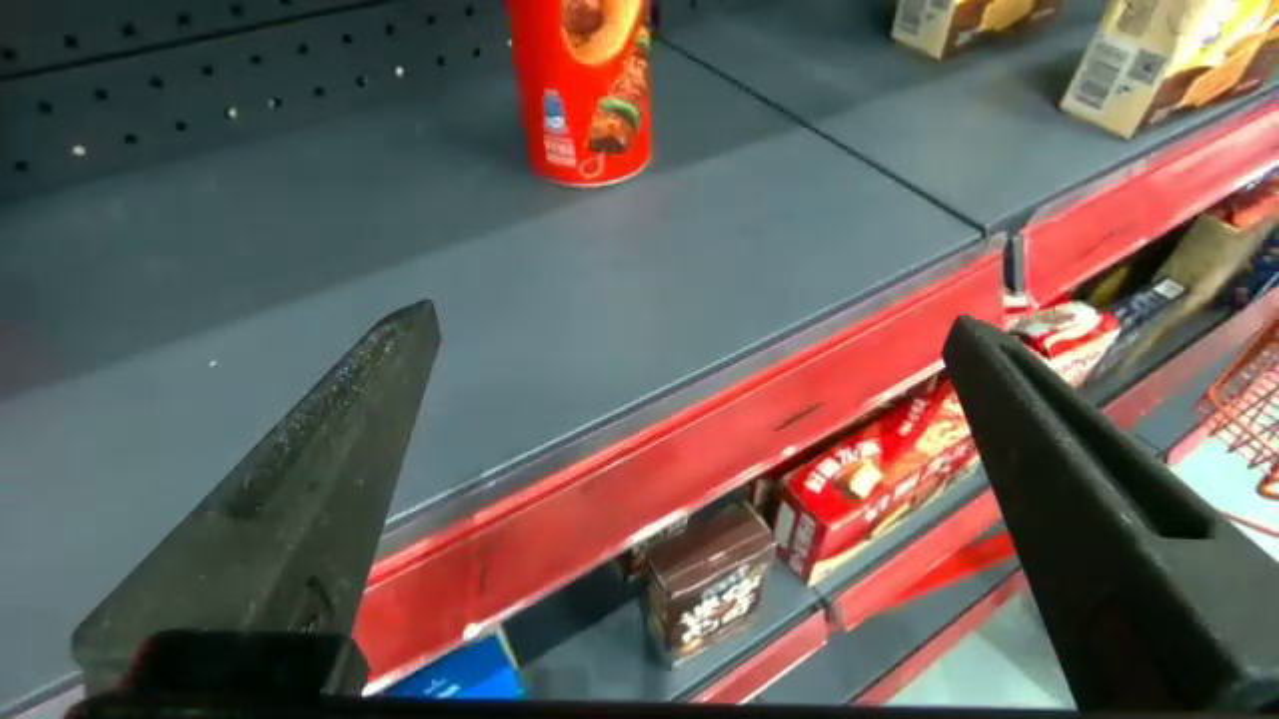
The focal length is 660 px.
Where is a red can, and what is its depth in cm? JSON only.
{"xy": [586, 90], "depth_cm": 29.9}
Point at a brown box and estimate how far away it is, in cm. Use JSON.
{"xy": [706, 580], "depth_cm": 47.6}
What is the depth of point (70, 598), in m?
0.191
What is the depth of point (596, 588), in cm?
60.9
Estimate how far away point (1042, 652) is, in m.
1.028
